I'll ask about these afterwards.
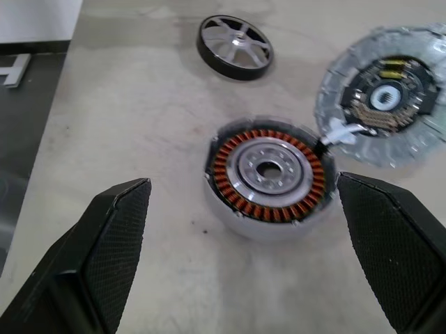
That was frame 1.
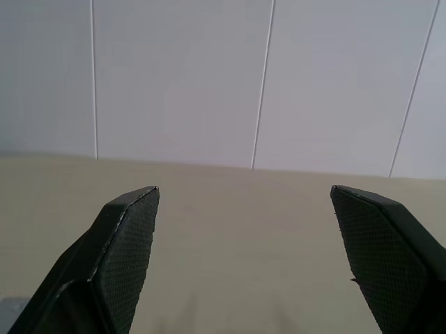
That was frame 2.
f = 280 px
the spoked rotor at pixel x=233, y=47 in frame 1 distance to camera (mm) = 282
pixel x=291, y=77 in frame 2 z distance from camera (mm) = 636
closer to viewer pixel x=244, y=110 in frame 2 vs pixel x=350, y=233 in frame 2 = pixel x=350, y=233 in frame 2
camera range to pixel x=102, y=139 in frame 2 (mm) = 659
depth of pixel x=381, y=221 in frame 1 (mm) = 75
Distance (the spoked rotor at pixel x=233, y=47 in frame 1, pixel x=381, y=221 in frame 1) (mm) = 251
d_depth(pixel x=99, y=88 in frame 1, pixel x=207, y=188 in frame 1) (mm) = 93
